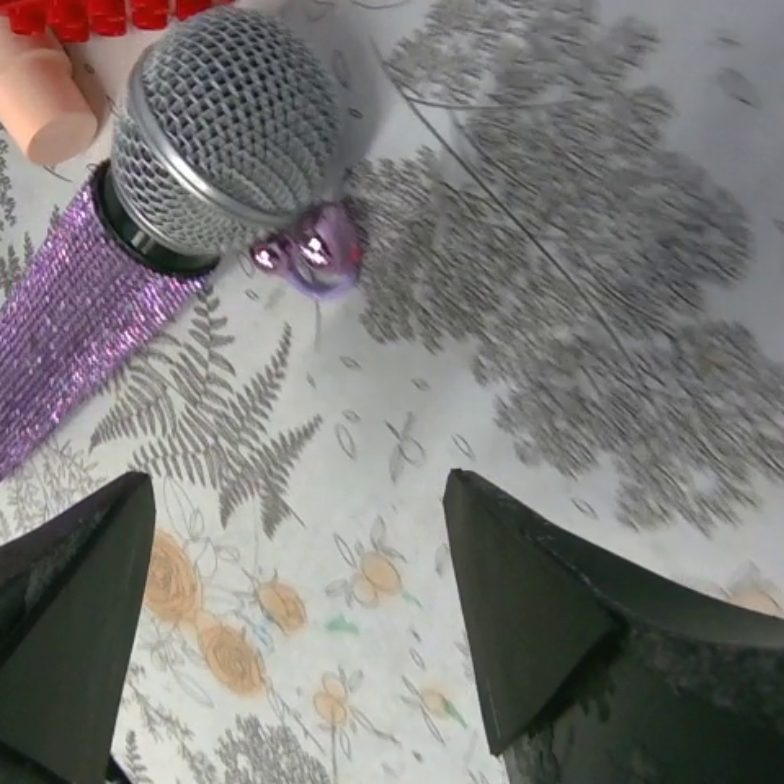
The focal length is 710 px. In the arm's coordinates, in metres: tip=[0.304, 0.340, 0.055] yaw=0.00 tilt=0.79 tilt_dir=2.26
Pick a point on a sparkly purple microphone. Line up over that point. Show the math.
Sparkly purple microphone: at (211, 178)
Spot straight below the gripper: (406, 419)
Gap right in the picture ≈ -0.026 m
Gap up in the picture ≈ 0.062 m
Picture right, in the arm's axes = (cos(yaw), sin(yaw)) = (cos(0.00), sin(0.00)) = (1.000, 0.000)
Picture up, in the arm's axes = (-sin(yaw), cos(yaw)) = (0.000, 1.000)
Move = gap right × picture right + gap up × picture up = -0.026 × (1.000, 0.000) + 0.062 × (0.000, 1.000) = (-0.026, 0.062) m
New position = tip + move = (0.304, 0.340) + (-0.026, 0.062) = (0.278, 0.402) m
Length of the move = √((-0.026)² + 0.062²) = 0.067 m
Lined up before the move (within 0.02 m)? 0.067 ≥ 0.02, so no
